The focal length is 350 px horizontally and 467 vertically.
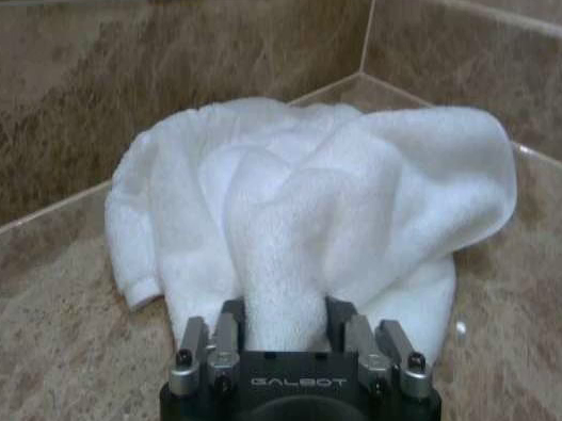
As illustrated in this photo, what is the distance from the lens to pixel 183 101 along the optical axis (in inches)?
13.45

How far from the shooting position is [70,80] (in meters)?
0.252

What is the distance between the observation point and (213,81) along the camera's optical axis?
0.363m

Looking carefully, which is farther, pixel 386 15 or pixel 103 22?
pixel 386 15

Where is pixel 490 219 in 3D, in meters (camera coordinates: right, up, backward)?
(0.159, -0.005, -0.268)

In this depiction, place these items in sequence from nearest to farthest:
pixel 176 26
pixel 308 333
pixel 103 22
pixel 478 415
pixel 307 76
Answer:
pixel 308 333 < pixel 478 415 < pixel 103 22 < pixel 176 26 < pixel 307 76

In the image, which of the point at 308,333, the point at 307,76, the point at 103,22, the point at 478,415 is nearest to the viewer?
the point at 308,333

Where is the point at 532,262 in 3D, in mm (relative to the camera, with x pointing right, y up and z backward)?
(234, -36, -329)

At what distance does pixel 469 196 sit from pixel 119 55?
0.928 ft

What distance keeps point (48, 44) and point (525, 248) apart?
1.407 feet

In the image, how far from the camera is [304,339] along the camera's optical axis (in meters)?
0.185

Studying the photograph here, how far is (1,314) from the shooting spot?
22.0 centimetres

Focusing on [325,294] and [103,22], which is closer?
[325,294]

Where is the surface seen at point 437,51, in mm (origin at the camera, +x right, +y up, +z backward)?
(240, 183, -530)

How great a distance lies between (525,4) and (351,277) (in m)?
0.439

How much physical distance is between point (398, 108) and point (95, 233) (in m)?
0.446

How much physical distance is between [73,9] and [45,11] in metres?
0.018

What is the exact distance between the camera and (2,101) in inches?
8.76

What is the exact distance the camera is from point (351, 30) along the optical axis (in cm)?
54.2

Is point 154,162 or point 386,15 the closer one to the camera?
point 154,162

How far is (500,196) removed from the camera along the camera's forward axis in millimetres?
269

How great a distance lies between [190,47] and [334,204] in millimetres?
197

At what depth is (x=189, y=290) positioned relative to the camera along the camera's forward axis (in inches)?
8.53
